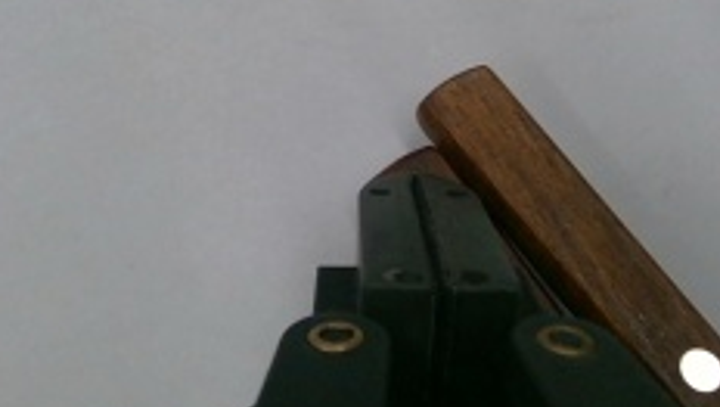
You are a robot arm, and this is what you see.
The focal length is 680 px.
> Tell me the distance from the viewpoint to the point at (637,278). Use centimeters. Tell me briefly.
The depth is 8.6 centimetres.
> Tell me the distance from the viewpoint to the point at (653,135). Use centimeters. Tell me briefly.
The depth is 12.3 centimetres.
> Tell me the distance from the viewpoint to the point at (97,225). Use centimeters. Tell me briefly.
The depth is 12.4 centimetres.
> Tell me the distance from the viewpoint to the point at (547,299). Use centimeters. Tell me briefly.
The depth is 9.1 centimetres.
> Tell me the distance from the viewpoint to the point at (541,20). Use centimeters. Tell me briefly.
The depth is 13.4 centimetres.
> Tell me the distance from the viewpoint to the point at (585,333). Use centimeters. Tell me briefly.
The depth is 7.1 centimetres.
